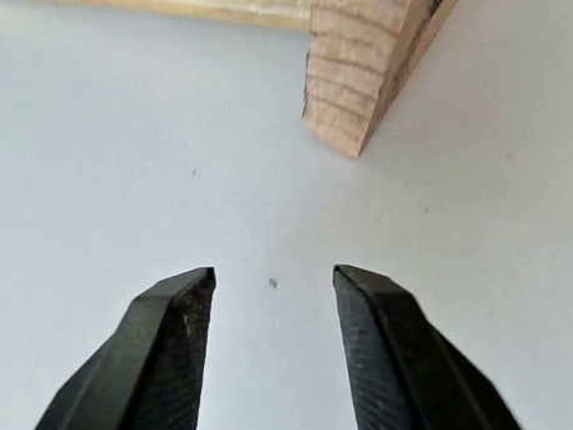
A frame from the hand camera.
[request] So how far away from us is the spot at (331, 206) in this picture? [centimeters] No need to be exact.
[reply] Approx. 13 centimeters.
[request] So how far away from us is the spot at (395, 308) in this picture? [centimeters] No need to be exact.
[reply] Approx. 7 centimeters.
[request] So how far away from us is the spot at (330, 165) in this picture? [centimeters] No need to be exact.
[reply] Approx. 14 centimeters.
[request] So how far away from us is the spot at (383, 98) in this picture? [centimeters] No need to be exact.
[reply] Approx. 13 centimeters.
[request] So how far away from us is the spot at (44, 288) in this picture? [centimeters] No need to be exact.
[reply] Approx. 13 centimeters.
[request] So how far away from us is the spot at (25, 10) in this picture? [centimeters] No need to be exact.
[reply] Approx. 20 centimeters.
